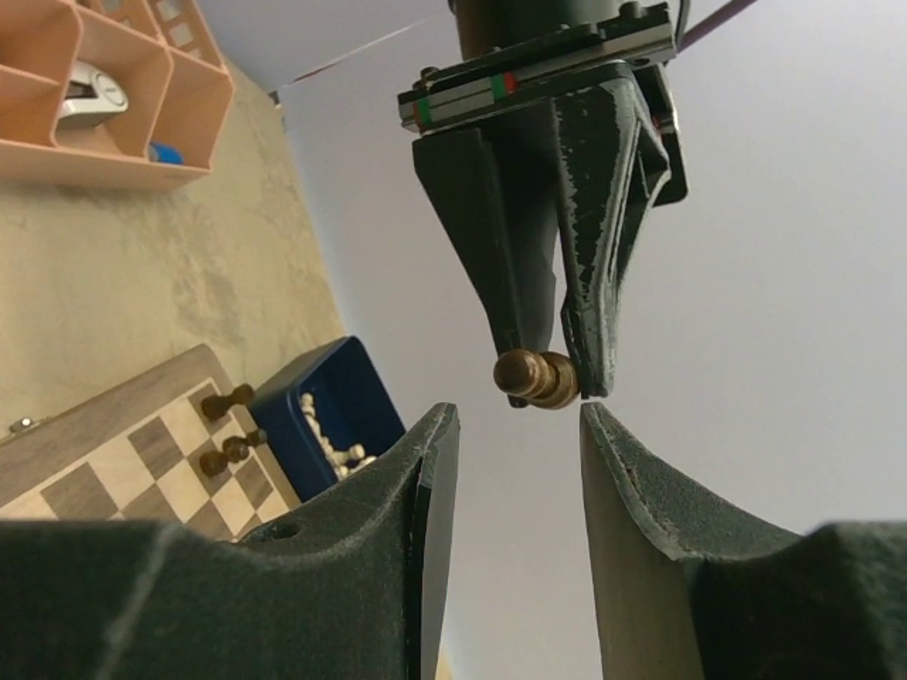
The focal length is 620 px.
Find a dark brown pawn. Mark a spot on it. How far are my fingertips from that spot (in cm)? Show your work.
Where the fingertips would meet: pixel (517, 413), depth ≈ 15.0 cm
Dark brown pawn: pixel (214, 404), depth ≈ 40.4 cm
Forward = object depth - fingertip depth = 40.4 - 15.0 = 25.4 cm
Right of the fingertips ≈ -20.3 cm
Down from the fingertips ≈ 2.1 cm
Distance = √(forward² + right² + down²) = √(25.4² + (-20.3)² + 2.1²) = 32.6 cm
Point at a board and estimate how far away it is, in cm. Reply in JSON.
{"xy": [105, 463], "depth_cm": 31.3}
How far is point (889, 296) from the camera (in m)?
0.66
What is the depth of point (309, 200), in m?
0.81
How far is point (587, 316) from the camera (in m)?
0.16
